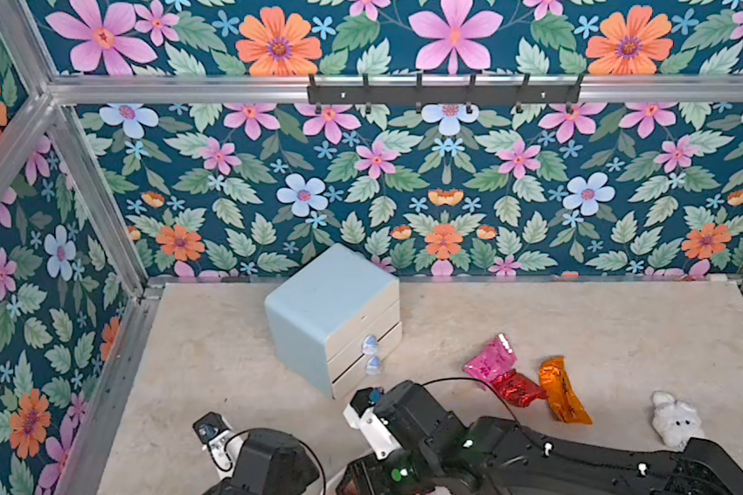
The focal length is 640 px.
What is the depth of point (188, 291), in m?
1.223
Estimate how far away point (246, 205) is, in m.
1.130
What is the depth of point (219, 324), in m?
1.166
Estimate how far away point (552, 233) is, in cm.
118.3
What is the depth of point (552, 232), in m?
1.182
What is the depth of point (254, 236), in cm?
118.7
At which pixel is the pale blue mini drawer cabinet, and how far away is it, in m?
(338, 316), 0.969 m
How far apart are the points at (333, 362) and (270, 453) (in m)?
0.330
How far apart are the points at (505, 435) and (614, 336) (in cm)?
56.4
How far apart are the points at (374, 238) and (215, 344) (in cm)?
34.6
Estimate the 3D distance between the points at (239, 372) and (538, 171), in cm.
61.4
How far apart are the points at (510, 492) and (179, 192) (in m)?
0.794
